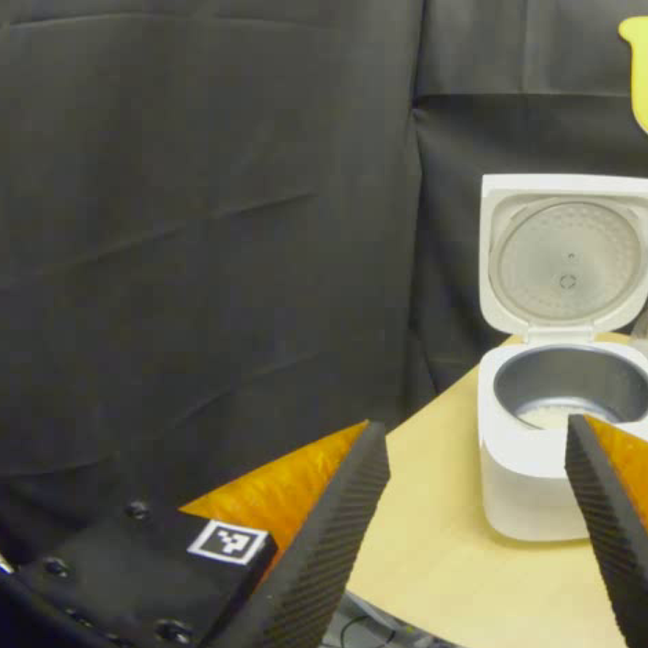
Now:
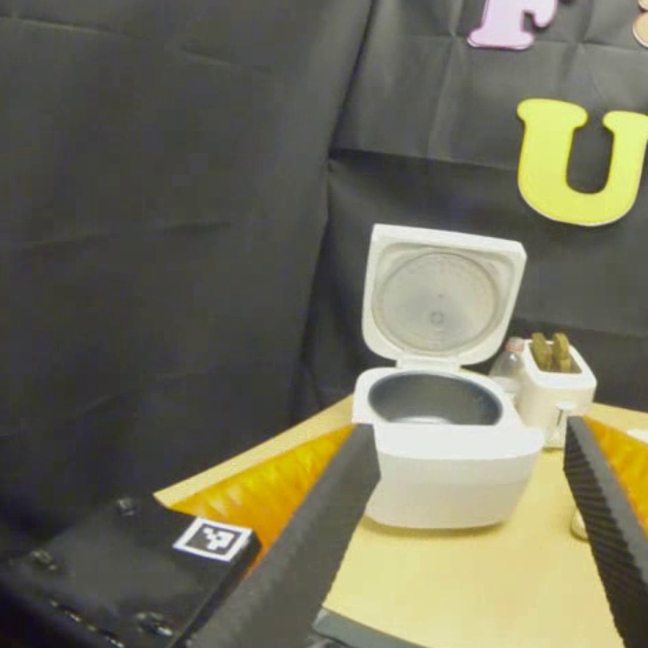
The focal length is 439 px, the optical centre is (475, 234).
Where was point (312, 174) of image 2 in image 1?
[397, 127]
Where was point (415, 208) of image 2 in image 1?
[525, 150]
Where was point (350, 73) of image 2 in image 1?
[420, 16]
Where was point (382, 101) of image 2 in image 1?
[462, 39]
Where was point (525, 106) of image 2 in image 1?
[628, 26]
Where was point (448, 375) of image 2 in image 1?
[584, 347]
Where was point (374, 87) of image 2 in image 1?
[449, 26]
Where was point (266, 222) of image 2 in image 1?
[354, 188]
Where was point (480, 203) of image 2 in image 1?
[597, 136]
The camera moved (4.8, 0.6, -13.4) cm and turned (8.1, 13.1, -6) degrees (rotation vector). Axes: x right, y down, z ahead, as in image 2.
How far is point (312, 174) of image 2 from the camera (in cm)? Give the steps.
In image 1: (397, 127)
Lens distortion: too large to triangulate
Depth ≈ 116.6 cm
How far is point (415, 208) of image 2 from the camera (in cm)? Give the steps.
In image 1: (525, 150)
Lens distortion: too large to triangulate
Depth ≈ 119.1 cm
